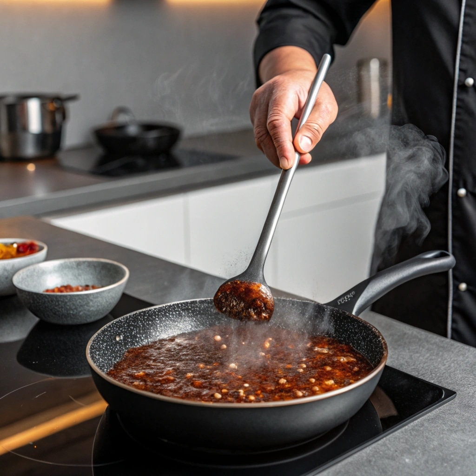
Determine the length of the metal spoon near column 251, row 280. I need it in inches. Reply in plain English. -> The estimated length of the metal spoon near column 251, row 280 is 11.3 inches.
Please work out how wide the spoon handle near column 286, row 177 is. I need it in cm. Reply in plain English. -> The breadth of the spoon handle near column 286, row 177 is about 1.1 centimeters.
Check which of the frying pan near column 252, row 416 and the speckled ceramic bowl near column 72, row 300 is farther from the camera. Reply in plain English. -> Seen from the camera, of the frying pan near column 252, row 416 and the speckled ceramic bowl near column 72, row 300 the further one is the speckled ceramic bowl.
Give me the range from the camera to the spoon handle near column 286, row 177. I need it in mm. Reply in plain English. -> In this image, the depth of the spoon handle near column 286, row 177 is roughly 961 millimeters.
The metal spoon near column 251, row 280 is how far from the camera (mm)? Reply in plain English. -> The metal spoon near column 251, row 280 sits 971 millimeters from the camera.
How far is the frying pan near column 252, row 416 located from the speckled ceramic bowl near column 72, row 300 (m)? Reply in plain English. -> As the crow flies, the frying pan near column 252, row 416 to the speckled ceramic bowl near column 72, row 300 is 0.324 meters.
